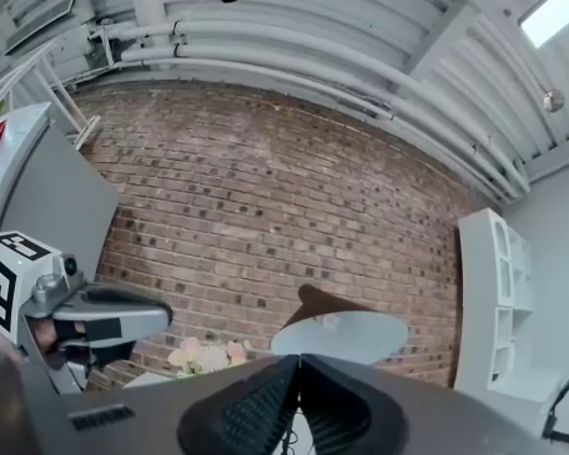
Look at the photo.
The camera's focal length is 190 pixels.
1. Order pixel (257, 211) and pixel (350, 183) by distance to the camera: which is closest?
pixel (257, 211)
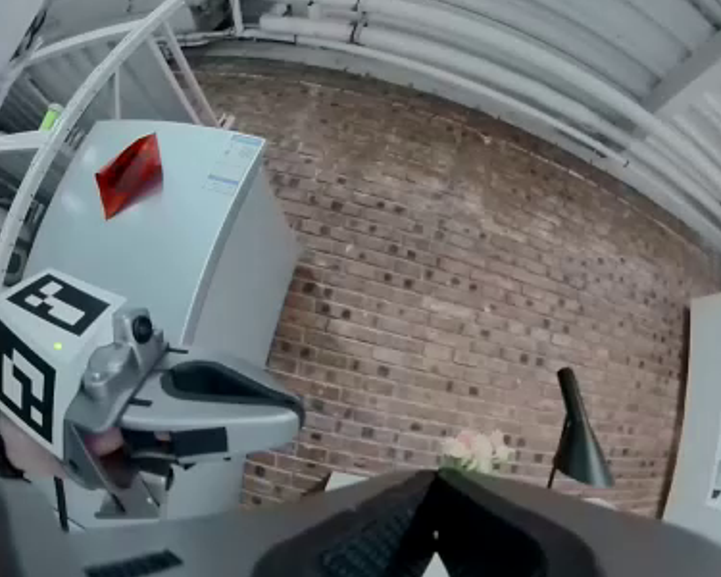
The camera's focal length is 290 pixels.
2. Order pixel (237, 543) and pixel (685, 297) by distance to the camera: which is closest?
pixel (237, 543)
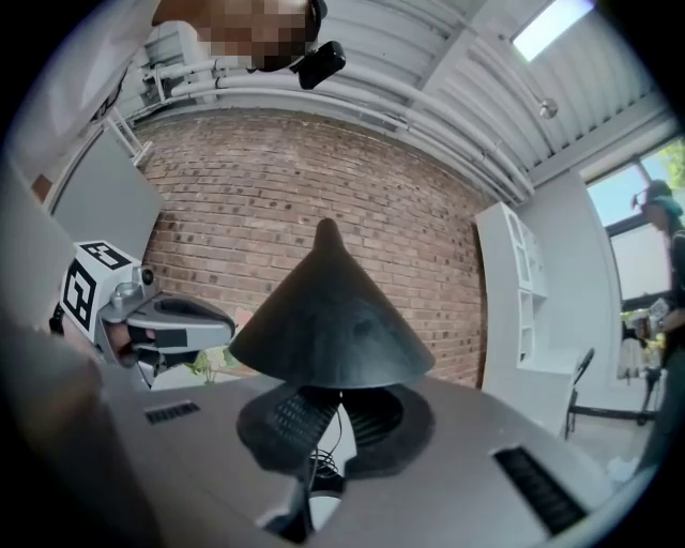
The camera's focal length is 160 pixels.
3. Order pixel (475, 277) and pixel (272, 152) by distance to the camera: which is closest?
pixel (272, 152)
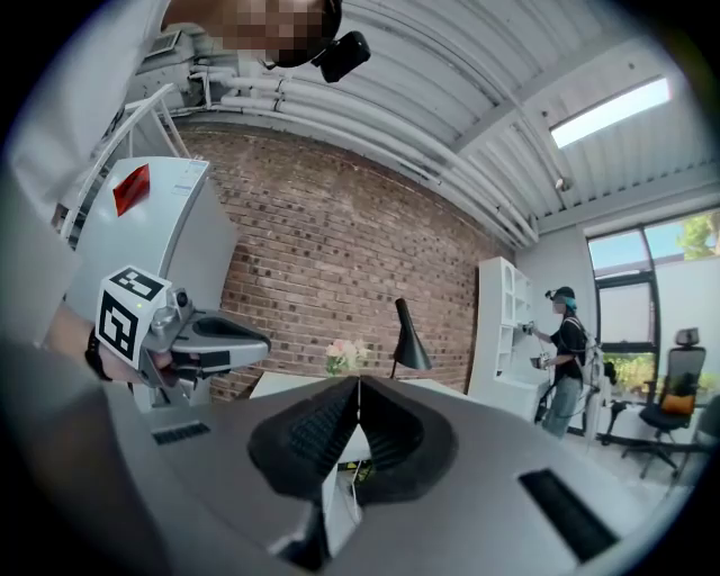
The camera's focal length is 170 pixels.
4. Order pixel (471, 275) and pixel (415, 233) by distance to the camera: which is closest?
pixel (415, 233)
